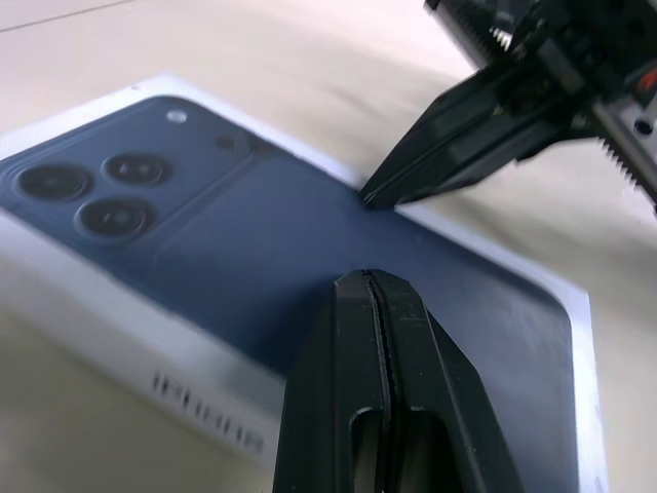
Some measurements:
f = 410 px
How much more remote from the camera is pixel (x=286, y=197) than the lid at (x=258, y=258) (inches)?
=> Roughly 0.9 inches.
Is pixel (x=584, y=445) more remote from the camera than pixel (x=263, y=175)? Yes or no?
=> No.
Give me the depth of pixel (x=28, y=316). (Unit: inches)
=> Roughly 3.7 inches.
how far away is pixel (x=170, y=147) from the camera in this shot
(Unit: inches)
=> Roughly 5.2 inches.
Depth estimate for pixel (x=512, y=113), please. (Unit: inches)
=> Roughly 5.3 inches.
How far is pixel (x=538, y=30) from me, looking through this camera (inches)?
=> Roughly 5.1 inches.
